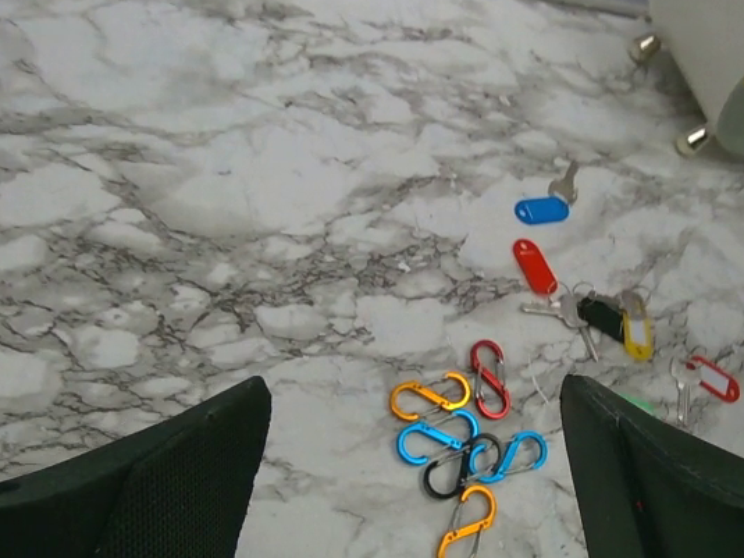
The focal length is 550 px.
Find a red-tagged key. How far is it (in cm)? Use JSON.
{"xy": [540, 277], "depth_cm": 38.9}
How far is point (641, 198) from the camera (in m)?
0.477
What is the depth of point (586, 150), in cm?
47.8
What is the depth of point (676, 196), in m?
0.496
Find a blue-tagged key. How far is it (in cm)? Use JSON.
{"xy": [543, 209], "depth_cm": 42.4}
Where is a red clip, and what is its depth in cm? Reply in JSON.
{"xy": [497, 381], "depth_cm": 34.2}
